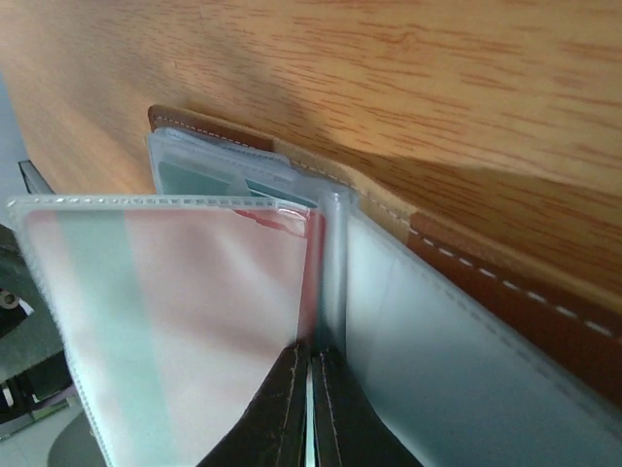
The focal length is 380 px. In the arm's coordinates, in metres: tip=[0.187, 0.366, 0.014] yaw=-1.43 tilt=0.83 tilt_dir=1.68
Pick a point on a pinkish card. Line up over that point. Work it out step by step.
Pinkish card: pixel (224, 321)
Where the gripper would land: (310, 366)
Offset right in the image ≈ -0.019 m
Offset up in the image ≈ 0.009 m
Image right, in the arm's axes = (cos(yaw), sin(yaw)) = (cos(-1.43), sin(-1.43)) = (0.140, -0.990)
Image up, in the arm's axes = (-sin(yaw), cos(yaw)) = (0.990, 0.140)
Move = offset right × image right + offset up × image up = -0.019 × (0.140, -0.990) + 0.009 × (0.990, 0.140) = (0.006, 0.020) m
New position = tip + move = (0.187, 0.366) + (0.006, 0.020) = (0.193, 0.386) m
Distance to move = √(0.006² + 0.020²) = 0.021 m
Lined up before moving (within 0.02 m)? 0.021 ≥ 0.02, so no
